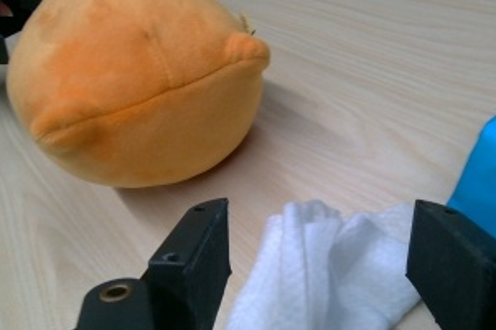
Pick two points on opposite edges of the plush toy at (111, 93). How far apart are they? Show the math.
True size ≈ 11.7 cm
Endpoints: (9, 93), (261, 93)
Size in the image = 261 - 9 = 252 px
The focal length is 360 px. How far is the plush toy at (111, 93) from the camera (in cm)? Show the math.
Distance from the camera = focal length × true size / size in the image = 360 × 11.7 / 252 = 16.7 cm
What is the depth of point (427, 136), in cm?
20.2
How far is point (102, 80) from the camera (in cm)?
15.1
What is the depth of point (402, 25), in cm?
28.1
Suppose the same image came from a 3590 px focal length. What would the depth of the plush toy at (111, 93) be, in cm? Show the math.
Distance from the camera = focal length × true size / size in the image = 3590 × 11.7 / 252 = 166.7 cm
